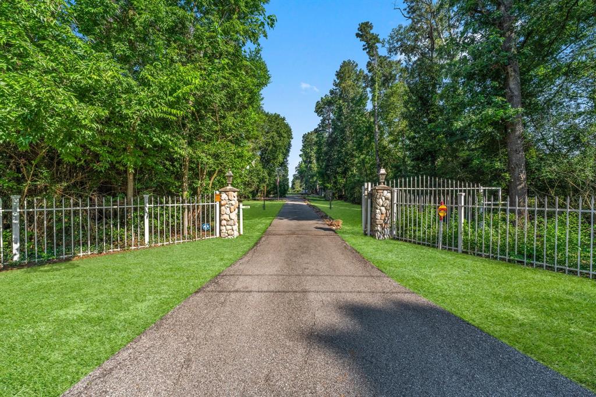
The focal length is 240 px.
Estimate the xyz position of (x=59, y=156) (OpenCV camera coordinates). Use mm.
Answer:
(-7989, -1395, 8102)

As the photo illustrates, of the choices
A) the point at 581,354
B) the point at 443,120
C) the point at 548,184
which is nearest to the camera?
the point at 581,354

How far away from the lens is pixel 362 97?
25375mm

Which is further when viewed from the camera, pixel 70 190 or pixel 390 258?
pixel 70 190

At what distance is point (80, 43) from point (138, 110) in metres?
2.11

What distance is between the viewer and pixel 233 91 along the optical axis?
10.6m

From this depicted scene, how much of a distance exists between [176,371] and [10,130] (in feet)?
20.3

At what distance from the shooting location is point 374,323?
11.0 ft

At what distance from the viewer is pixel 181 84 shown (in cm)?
722

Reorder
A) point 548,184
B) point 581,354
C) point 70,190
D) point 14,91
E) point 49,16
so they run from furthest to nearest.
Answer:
point 548,184 > point 70,190 > point 49,16 > point 14,91 > point 581,354

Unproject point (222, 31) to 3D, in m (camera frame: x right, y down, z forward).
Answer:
(-3.27, -7.19, 10.39)

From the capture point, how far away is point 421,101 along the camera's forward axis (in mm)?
18094

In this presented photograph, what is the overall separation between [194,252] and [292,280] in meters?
3.91

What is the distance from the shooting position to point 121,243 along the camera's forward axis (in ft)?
28.2

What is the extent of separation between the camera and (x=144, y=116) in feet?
22.7

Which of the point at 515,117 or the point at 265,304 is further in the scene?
the point at 515,117

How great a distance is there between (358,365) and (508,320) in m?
2.54

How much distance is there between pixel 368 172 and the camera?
28.1 m

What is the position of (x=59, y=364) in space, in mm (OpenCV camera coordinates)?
(-2433, 1696, 2467)

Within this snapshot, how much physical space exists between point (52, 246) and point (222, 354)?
344 inches

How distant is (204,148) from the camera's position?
388 inches

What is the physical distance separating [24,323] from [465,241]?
10.2m

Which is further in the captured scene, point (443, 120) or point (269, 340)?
point (443, 120)
